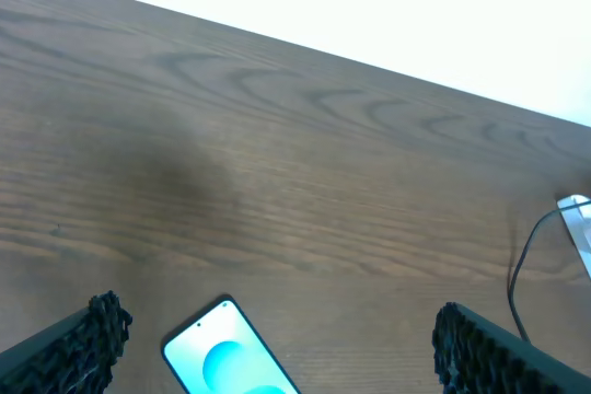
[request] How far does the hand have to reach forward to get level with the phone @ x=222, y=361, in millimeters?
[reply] 140mm.
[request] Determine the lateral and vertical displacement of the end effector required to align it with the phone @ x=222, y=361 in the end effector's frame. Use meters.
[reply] 0.049m left, 0.188m down.
